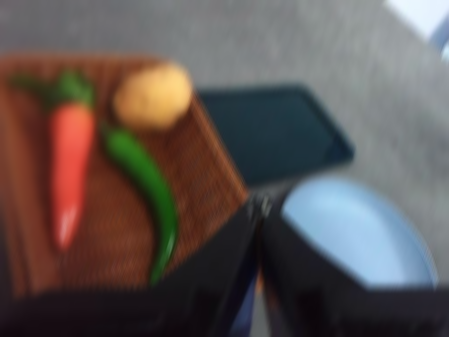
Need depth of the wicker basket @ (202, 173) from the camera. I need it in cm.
42.0 cm
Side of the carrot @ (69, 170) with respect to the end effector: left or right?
Left
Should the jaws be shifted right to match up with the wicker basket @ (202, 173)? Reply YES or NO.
NO
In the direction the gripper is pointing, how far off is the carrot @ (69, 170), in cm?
22.0 cm
